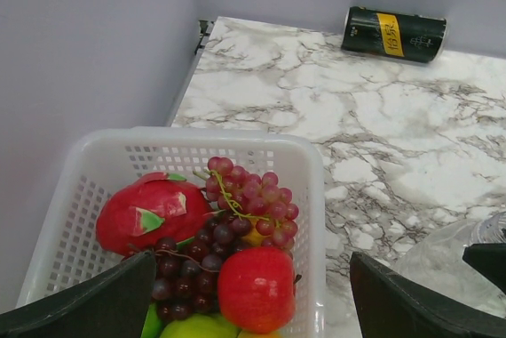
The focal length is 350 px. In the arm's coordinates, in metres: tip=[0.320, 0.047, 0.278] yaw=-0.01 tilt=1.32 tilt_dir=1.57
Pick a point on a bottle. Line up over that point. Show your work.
Bottle: pixel (505, 229)
Where the gripper would land: (261, 321)
Offset right in the picture ≈ 0.149 m
Offset up in the picture ≈ 0.035 m
Picture right, in the arm's axes = (cos(yaw), sin(yaw)) = (cos(-0.01), sin(-0.01)) = (1.000, -0.010)
Picture up, in the arm's axes = (-sin(yaw), cos(yaw)) = (0.010, 1.000)
Move = offset right * picture right + offset up * picture up = 0.149 * (1.000, -0.010) + 0.035 * (0.010, 1.000) = (0.149, 0.034) m
Target = tip + move = (0.320, 0.047) + (0.149, 0.034) = (0.469, 0.081) m
Length of the move = sqrt(0.149^2 + 0.034^2) = 0.153 m
Lined up to begin with (within 0.02 m)? 0.153 >= 0.02, so no
